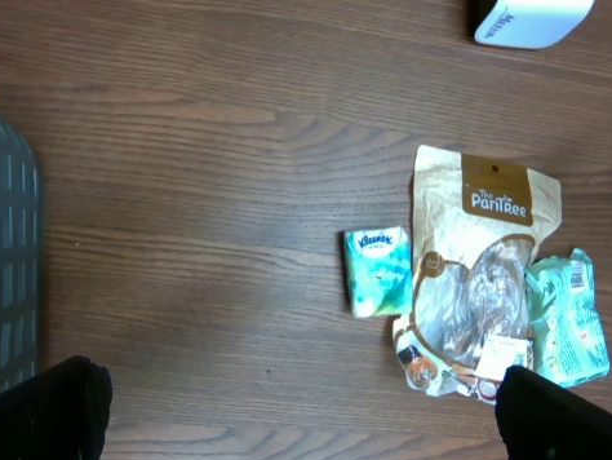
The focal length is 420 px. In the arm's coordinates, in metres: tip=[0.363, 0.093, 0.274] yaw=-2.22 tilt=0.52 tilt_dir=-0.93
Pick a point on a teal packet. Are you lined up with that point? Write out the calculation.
Teal packet: at (571, 346)
Going straight down, the gripper lands at: (248, 285)
Offset right in the picture ≈ 0.299 m
Offset up in the picture ≈ -0.057 m
Picture right, in the arm's axes = (cos(yaw), sin(yaw)) = (cos(-2.22), sin(-2.22)) = (-0.605, -0.797)
Picture up, in the arm's axes = (-sin(yaw), cos(yaw)) = (0.797, -0.605)
Move = offset right * picture right + offset up * picture up = 0.299 * (-0.605, -0.797) + (-0.057) * (0.797, -0.605) = (-0.226, -0.204) m
Goal = tip + move = (0.363, 0.093) + (-0.226, -0.204) = (0.137, -0.111) m
Distance to move = sqrt((-0.226)^2 + (-0.204)^2) = 0.304 m
Lined up (within 0.02 m)? 0.304 >= 0.02, so no
